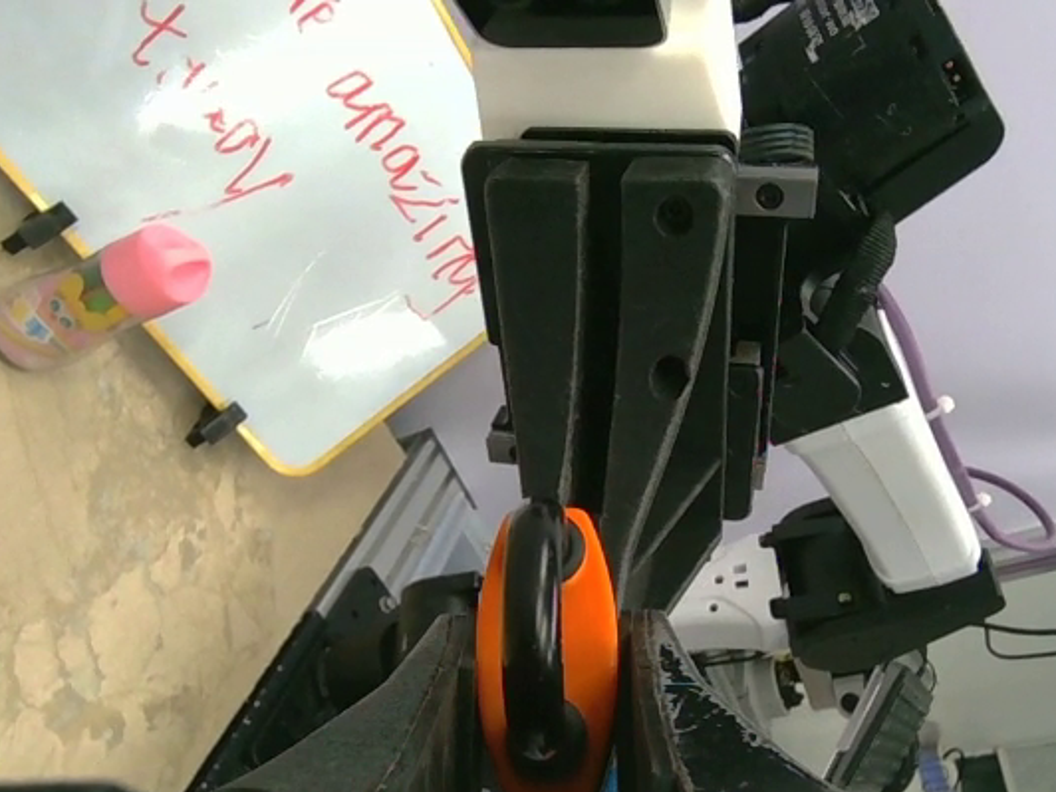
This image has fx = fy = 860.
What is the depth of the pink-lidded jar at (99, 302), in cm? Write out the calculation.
Actual size ≈ 3.7 cm
Edge pixels: (81, 263), (114, 333)
Size in the image = sqrt((114 - 81)^2 + (333 - 263)^2) = 77 px
Distance from the camera = focal length * actual size / size in the image = 860 * 3.7 / 77 = 41.3 cm
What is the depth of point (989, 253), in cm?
67.8
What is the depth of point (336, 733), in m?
0.091
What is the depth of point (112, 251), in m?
0.426
